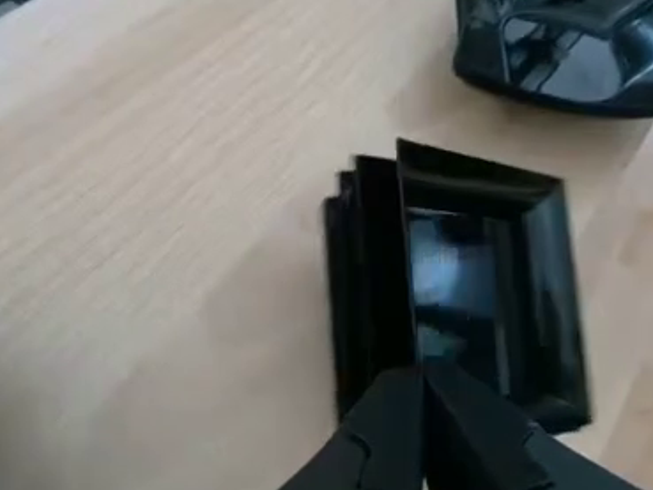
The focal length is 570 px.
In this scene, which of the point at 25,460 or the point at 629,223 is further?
the point at 629,223

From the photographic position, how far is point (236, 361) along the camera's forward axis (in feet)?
0.941

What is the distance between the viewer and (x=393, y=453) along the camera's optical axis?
67 mm

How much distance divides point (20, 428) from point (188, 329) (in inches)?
3.42

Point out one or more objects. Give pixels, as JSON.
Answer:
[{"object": "top square plate", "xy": [476, 289]}]

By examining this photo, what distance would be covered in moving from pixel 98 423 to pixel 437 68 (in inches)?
11.54

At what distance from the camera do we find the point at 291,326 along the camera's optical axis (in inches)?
11.67

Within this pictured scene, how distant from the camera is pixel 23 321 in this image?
291 mm

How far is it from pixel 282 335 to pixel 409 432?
22.5 cm

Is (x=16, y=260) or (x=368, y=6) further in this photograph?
(x=368, y=6)

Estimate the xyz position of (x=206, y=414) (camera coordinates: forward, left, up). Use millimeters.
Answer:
(274, 57, -82)

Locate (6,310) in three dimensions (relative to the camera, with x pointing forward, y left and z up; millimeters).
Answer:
(293, 160, -33)

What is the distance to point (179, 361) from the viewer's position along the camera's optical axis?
28.6 cm

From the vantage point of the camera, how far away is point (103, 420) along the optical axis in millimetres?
271

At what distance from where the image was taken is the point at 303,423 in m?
0.274

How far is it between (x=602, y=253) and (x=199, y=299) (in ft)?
0.760

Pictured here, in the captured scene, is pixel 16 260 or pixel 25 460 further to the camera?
pixel 16 260

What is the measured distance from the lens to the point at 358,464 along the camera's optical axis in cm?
6.5
